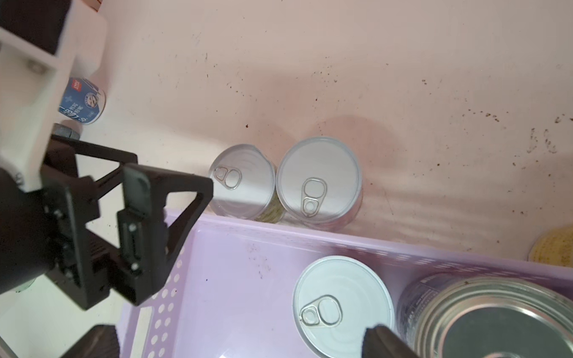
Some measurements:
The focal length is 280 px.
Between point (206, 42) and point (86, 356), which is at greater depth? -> point (206, 42)
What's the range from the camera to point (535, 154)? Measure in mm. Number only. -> 284
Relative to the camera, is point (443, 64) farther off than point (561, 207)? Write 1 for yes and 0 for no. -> 1
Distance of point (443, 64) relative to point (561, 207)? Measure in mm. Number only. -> 157
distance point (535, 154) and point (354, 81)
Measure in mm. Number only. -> 174
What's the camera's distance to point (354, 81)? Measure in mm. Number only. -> 346
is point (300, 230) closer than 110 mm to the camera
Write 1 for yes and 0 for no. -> 0
